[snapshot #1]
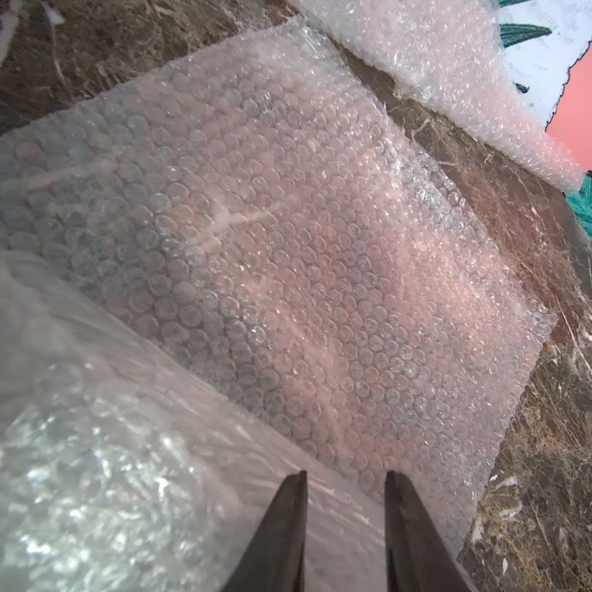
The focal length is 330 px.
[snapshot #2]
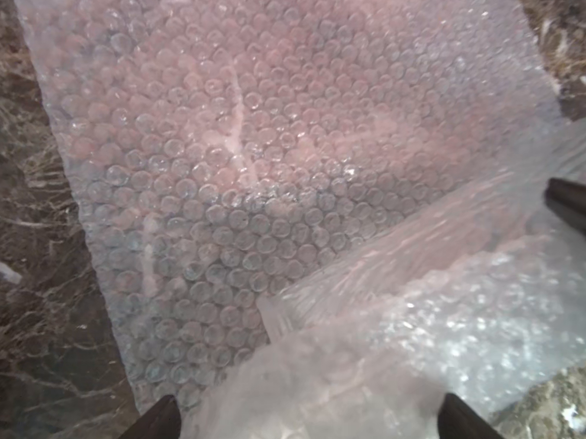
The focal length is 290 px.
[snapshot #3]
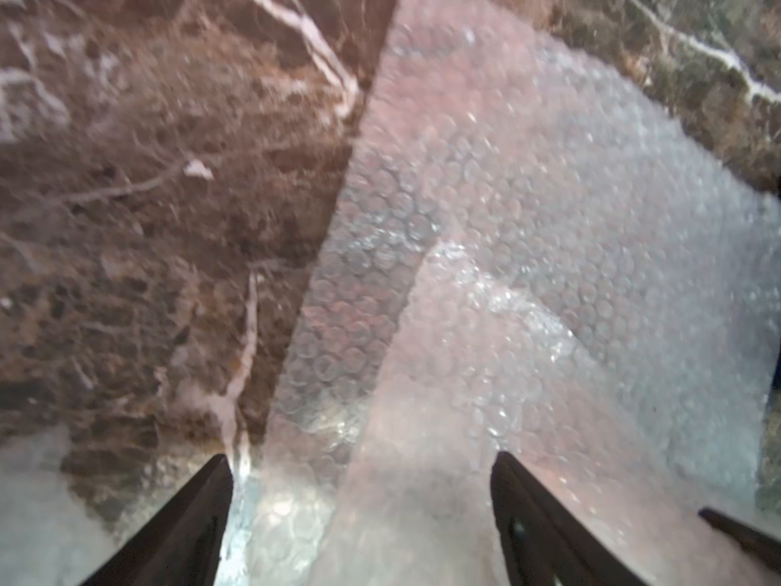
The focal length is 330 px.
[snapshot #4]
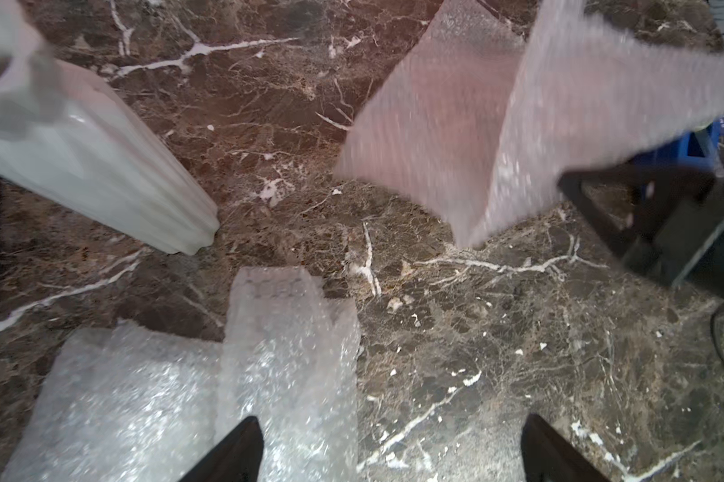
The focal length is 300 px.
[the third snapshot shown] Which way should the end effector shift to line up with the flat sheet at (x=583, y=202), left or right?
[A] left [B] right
[B] right
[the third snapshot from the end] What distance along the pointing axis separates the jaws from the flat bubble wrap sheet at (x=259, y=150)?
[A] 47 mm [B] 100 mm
[B] 100 mm
